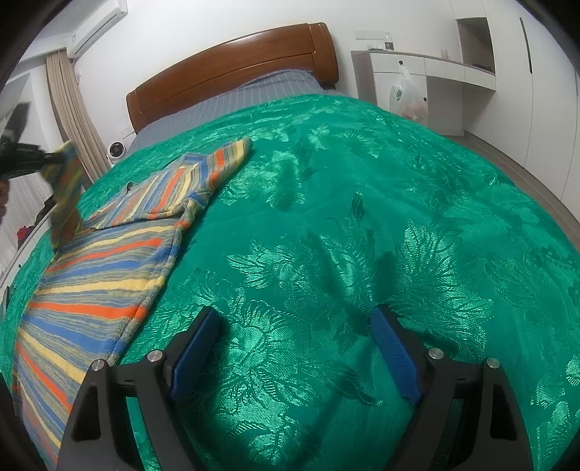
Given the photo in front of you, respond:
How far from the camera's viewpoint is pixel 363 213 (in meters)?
0.137

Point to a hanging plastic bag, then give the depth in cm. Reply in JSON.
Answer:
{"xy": [406, 94], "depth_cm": 101.7}

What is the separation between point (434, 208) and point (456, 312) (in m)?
0.075

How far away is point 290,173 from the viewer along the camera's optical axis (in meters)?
0.203

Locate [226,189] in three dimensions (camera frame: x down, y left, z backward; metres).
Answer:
(-0.057, 0.065, -0.207)

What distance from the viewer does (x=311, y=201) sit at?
0.521 ft

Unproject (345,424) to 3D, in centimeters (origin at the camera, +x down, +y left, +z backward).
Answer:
(6.6, -2.0, -6.2)

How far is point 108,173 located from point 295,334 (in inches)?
48.24

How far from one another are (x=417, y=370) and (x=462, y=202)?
12.9 centimetres

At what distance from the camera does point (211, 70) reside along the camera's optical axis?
3.947 feet

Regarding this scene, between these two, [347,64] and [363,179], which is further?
[347,64]

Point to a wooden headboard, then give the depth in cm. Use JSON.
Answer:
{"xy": [232, 73], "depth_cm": 122.3}

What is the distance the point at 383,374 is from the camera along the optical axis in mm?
73

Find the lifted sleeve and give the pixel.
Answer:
(67,185)

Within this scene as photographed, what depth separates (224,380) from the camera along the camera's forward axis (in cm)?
8.1

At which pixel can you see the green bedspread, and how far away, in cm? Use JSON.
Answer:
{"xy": [363, 217], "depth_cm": 13.4}

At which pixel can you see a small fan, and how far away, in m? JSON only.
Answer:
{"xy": [116, 150], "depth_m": 1.502}

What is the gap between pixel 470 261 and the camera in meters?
0.092

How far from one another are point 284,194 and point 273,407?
5.88 inches

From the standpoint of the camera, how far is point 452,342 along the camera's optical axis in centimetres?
7.2

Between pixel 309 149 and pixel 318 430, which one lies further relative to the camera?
pixel 309 149

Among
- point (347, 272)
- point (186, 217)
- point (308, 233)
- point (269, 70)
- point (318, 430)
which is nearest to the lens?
point (318, 430)

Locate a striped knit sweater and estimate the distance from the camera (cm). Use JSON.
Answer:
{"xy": [102, 261], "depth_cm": 15.3}
